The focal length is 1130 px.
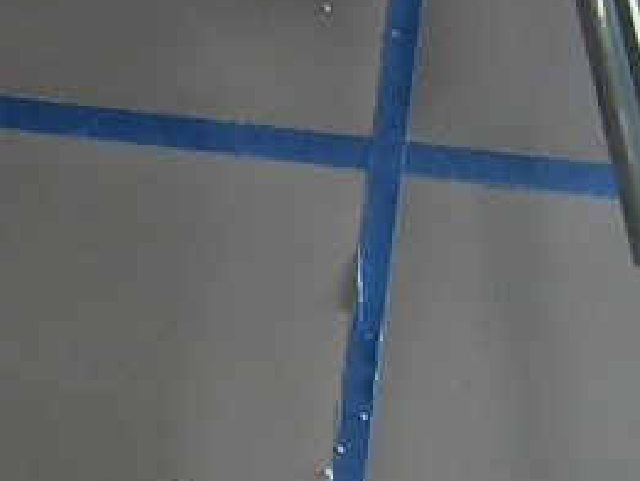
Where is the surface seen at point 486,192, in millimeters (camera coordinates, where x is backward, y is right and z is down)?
(-336, 49, -14)

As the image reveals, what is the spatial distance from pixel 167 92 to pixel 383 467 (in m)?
0.128

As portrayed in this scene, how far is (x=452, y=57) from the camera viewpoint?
13.21 inches

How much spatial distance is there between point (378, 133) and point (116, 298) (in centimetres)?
9.2

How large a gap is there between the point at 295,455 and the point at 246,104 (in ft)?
0.344

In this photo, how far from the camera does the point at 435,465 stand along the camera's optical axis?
0.338 metres

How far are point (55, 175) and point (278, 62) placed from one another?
0.074 m

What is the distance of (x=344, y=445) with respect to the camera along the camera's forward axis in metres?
0.337

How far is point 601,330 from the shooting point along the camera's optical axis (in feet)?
1.108

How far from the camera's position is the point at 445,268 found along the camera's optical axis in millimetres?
337

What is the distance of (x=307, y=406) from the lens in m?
0.336

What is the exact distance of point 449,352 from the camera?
0.337 metres

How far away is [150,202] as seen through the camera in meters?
0.335

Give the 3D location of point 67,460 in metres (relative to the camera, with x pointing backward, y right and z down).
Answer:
(-0.336, -0.075, 0.065)

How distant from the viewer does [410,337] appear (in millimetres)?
337

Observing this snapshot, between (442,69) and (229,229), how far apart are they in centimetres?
7.9

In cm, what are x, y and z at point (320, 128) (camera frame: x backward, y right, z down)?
(-33.5, 0.0, -3.3)
